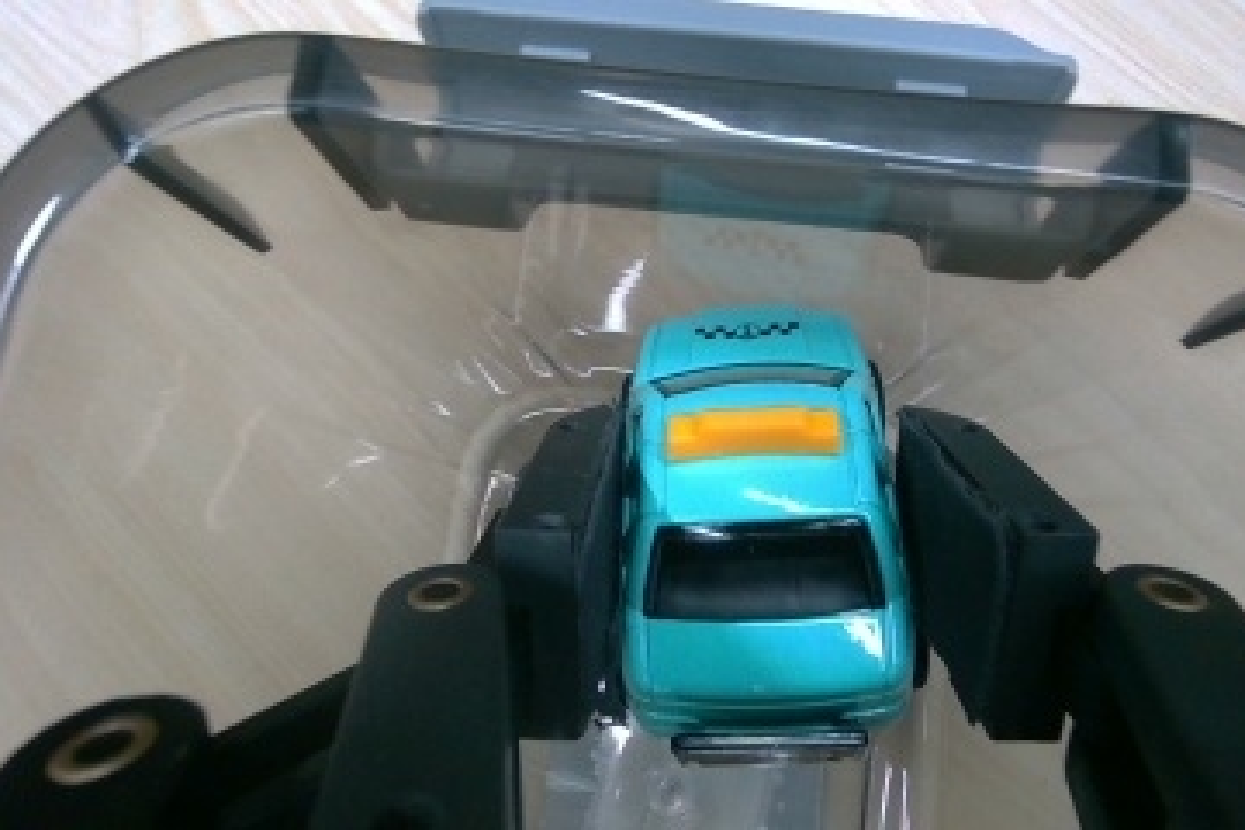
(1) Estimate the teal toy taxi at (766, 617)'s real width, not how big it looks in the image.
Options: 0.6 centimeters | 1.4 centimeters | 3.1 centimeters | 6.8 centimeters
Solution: 3.1 centimeters
